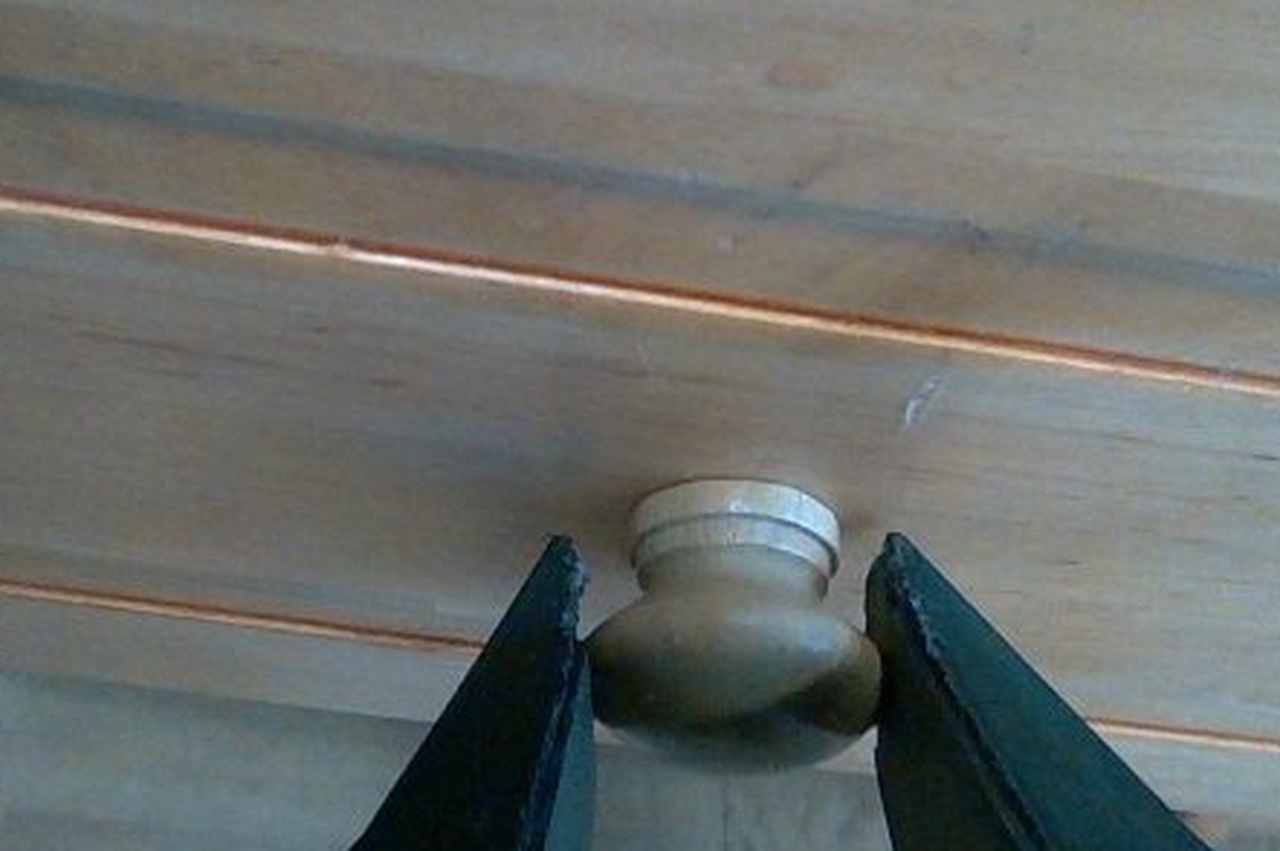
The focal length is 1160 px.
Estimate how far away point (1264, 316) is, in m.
0.074
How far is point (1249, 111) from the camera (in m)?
0.061
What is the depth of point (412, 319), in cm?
7.8
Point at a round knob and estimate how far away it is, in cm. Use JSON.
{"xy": [731, 670], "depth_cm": 8.4}
